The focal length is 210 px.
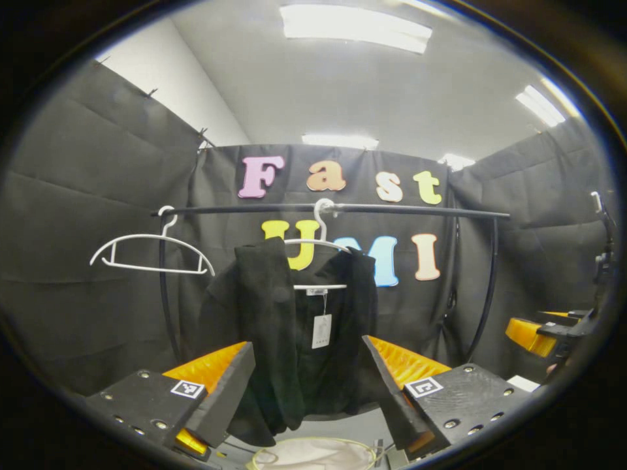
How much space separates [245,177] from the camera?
1336mm

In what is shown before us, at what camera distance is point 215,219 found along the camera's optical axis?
1.193 metres

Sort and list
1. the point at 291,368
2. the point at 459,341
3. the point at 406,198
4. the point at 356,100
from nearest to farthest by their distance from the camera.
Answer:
the point at 291,368 < the point at 459,341 < the point at 406,198 < the point at 356,100

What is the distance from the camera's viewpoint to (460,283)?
0.800 metres

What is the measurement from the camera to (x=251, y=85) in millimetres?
1943

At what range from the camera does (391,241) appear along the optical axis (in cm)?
115.9

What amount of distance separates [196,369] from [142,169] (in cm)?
126.7

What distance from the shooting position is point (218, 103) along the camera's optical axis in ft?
6.574

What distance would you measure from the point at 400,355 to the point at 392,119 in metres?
3.172

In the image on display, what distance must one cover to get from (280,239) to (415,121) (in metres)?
3.076

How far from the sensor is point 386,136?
2.790 metres

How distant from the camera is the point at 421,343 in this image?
3.519ft

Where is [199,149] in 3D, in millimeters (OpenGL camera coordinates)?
(-898, 777, -1351)

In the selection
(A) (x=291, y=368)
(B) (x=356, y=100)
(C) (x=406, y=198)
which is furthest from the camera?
(B) (x=356, y=100)

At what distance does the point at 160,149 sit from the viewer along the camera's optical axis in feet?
3.150

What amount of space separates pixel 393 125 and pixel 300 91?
1.431 meters

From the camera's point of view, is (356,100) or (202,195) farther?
(356,100)

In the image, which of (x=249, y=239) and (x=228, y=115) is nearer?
(x=249, y=239)

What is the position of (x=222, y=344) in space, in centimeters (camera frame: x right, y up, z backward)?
(-13.9, -19.2, -25.8)

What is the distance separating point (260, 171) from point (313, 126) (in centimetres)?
208.4

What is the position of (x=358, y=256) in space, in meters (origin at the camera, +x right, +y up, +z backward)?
(0.097, -0.053, -0.441)

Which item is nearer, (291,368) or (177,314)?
(291,368)

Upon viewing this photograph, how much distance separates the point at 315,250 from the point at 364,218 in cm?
35.6
